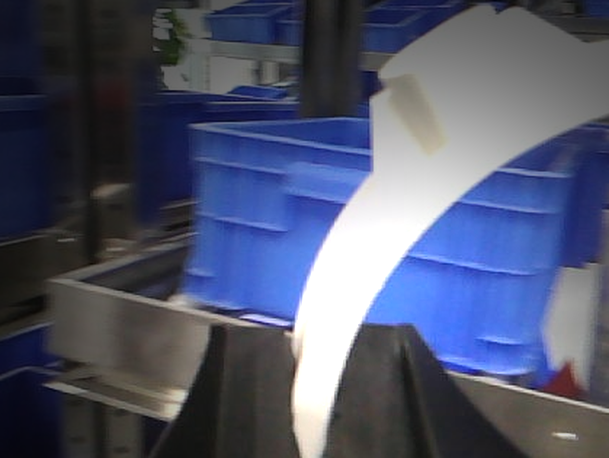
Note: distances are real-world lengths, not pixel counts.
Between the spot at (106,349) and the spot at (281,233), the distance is 198 millimetres.
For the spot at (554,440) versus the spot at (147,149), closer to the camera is the spot at (554,440).
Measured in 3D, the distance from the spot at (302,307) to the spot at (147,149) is 652 millimetres.
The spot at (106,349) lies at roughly 682 millimetres from the camera.
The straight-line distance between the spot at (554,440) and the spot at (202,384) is 498 millimetres.
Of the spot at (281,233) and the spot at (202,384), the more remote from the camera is the spot at (281,233).
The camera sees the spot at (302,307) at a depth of 110 millimetres.
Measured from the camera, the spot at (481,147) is 100 millimetres away.
